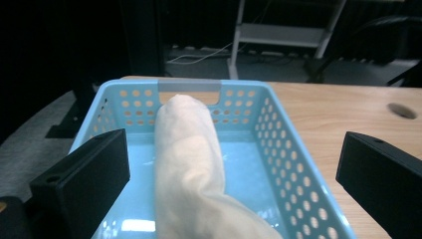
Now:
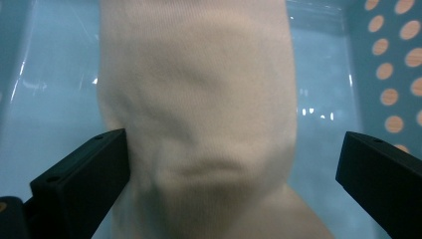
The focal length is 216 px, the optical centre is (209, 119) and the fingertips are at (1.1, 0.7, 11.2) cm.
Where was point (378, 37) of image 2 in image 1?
[261, 139]
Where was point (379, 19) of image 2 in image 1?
[260, 133]
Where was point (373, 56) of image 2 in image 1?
[262, 146]
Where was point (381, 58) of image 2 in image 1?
[264, 146]
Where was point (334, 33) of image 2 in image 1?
[249, 141]
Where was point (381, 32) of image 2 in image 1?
[261, 137]
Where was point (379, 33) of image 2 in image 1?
[261, 138]
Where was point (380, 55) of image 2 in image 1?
[263, 145]
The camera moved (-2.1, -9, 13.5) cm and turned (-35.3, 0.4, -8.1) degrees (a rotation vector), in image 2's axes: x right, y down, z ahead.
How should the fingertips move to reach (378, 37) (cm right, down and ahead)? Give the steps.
Match in image 1: (261, 139)
Lens distortion: small
Without the rotation = (261, 139) rotated by (35.3, -0.4, 8.1) degrees = (273, 4)
Shift in x = 273 - 378 = -105 px
Pixels from centre = 273 - 209 = 64 px
Depth = (focal length * move right - pixels from centre * move ahead) / shift = (216 * (-2.1) - 64 * 13.5) / (-105) = (-453.6 - 864) / (-105) = -1317.6 / (-105) = 12.5 cm
Right of the camera = (x - centre x) * depth / focal length = (378 - 209) * 12.5 / 216 = 9.8 cm
Down from the camera = (y - centre y) * depth / focal length = (37 - 119) * 12.5 / 216 = -4.7 cm
From the fingertips = (right, down, depth) - fingertips = (9.8, -4.7, 12.5) - (1.1, 0.7, 11.2) = (8.7, -5.4, 1.3) cm
Would closing now pinch that exact spot? no
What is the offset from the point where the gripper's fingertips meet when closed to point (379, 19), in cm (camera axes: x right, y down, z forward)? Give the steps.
Match in image 1: (260, 133)
Lens distortion: small
Without the rotation = (260, 133) rotated by (35.3, -0.4, 8.1) degrees = (274, -4)
Shift in x = 274 - 379 = -105 px
Pixels from centre = 274 - 209 = 65 px
Depth = (focal length * move right - pixels from centre * move ahead) / shift = (216 * (-2.1) - 65 * 13.5) / (-105) = (-453.6 - 877.5) / (-105) = -1331.1 / (-105) = 12.7 cm
Right of the camera = (x - centre x) * depth / focal length = (379 - 209) * 12.7 / 216 = 10.0 cm
Down from the camera = (y - centre y) * depth / focal length = (19 - 119) * 12.7 / 216 = -5.9 cm
From the fingertips = (right, down, depth) - fingertips = (10.0, -5.9, 12.7) - (1.1, 0.7, 11.2) = (8.9, -6.6, 1.5) cm
Would closing now pinch that exact spot? no
